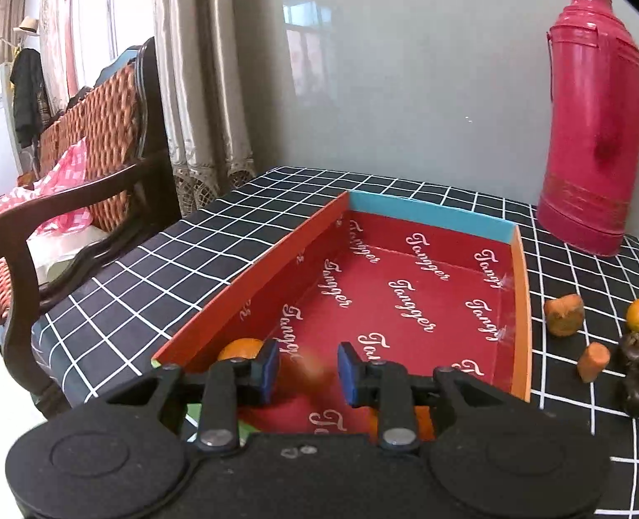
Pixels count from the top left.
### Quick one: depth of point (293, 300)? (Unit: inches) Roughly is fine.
10

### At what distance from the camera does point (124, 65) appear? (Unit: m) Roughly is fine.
0.62

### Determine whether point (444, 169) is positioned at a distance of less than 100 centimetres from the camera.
yes

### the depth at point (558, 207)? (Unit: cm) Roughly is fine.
31

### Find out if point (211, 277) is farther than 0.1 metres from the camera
yes

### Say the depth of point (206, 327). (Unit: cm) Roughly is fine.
16

